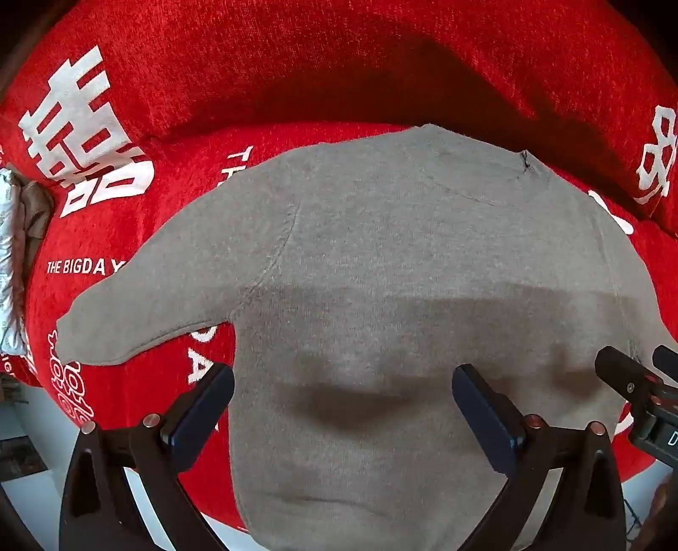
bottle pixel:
no bottle in this image
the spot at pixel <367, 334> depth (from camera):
18.1 centimeters
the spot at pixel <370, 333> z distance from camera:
18.1 centimeters
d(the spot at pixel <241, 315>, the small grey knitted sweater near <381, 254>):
12.2 centimeters
